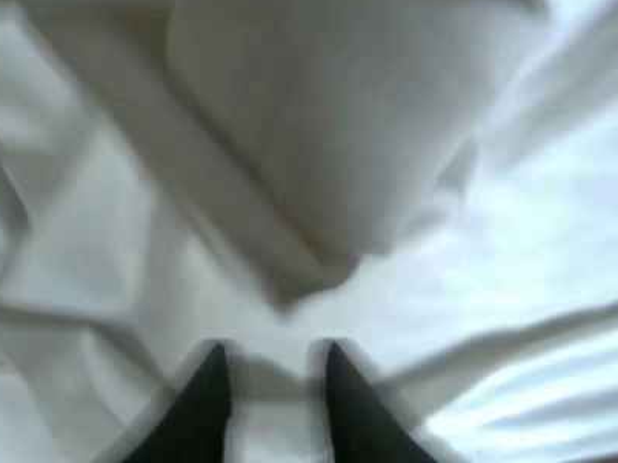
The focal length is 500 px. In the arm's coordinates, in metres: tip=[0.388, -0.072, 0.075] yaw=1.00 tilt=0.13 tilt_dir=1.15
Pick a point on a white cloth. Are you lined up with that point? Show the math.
White cloth: pixel (555, 322)
Spot straight below the gripper: (249, 218)
Offset right in the picture ≈ 0.132 m
Offset up in the picture ≈ -0.070 m
Picture right, in the arm's axes = (cos(yaw), sin(yaw)) = (cos(1.00), sin(1.00)) = (0.540, 0.841)
Picture up, in the arm's axes = (-sin(yaw), cos(yaw)) = (-0.841, 0.540)
Move = offset right × picture right + offset up × picture up = 0.132 × (0.540, 0.841) + (-0.070) × (-0.841, 0.540) = (0.130, 0.073) m
Target = tip + move = (0.388, -0.072) + (0.130, 0.073) = (0.518, 0.001) m
Distance to move = √(0.130² + 0.073²) = 0.149 m
Lined up (within 0.02 m)? 0.149 ≥ 0.02, so no
